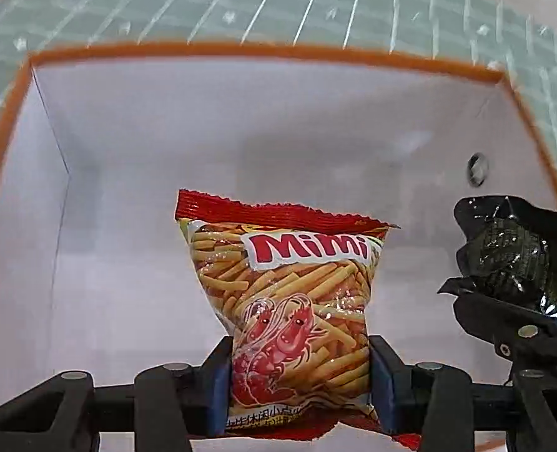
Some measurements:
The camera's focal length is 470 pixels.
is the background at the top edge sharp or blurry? Somewhat blurry
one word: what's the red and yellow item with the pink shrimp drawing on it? Snack
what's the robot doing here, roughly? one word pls Grasping
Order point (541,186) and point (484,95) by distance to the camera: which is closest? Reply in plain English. Going with point (541,186).
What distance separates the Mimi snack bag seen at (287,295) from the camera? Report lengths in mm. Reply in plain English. Approximately 132 mm.
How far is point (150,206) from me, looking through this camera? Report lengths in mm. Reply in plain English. That's 310 mm.
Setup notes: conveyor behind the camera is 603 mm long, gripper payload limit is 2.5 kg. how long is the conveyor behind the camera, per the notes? The conveyor is 603 mm long.
